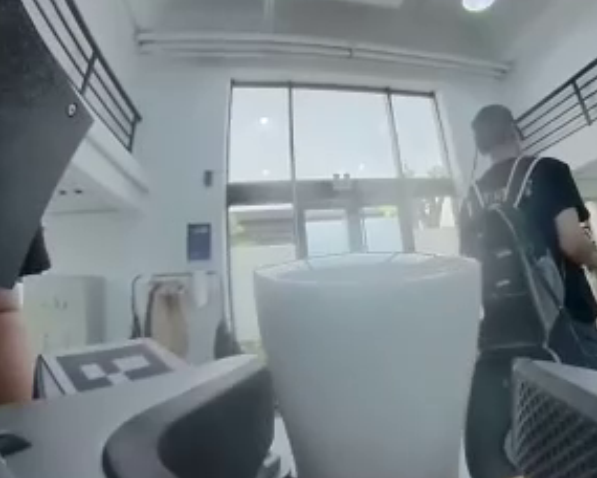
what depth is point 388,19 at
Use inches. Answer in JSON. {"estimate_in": 217.6}
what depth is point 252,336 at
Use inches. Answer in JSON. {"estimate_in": 212.0}
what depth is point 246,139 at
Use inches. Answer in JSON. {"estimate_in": 230.4}
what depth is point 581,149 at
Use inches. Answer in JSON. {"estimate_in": 157.8}
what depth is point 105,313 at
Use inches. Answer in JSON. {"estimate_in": 192.5}
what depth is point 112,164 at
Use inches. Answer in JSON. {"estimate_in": 163.1}
